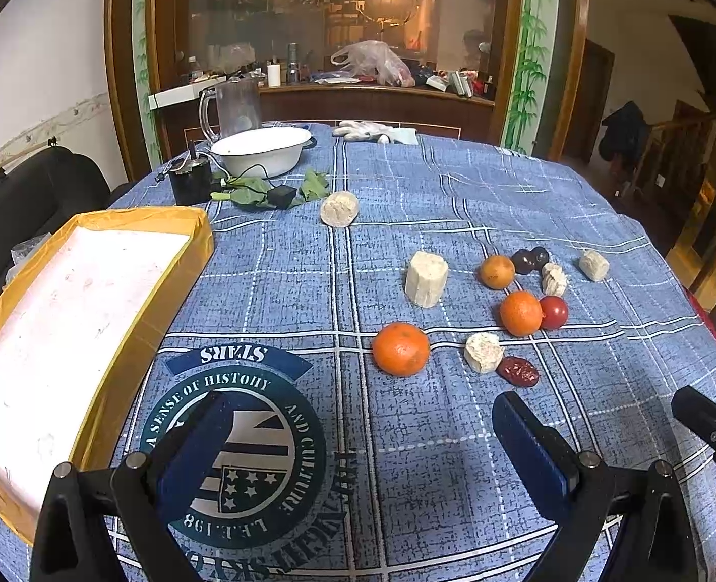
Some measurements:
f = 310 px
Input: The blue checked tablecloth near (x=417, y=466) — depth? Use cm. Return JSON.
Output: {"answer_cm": 14.9}
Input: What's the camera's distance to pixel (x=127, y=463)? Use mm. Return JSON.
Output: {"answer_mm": 55}
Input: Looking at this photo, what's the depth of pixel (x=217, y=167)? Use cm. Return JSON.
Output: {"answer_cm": 37.8}
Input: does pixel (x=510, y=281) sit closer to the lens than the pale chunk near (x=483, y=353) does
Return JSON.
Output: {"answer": false}
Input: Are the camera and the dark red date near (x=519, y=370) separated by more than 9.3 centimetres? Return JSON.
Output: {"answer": true}
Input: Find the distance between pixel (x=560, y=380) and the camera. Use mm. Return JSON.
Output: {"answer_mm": 189}
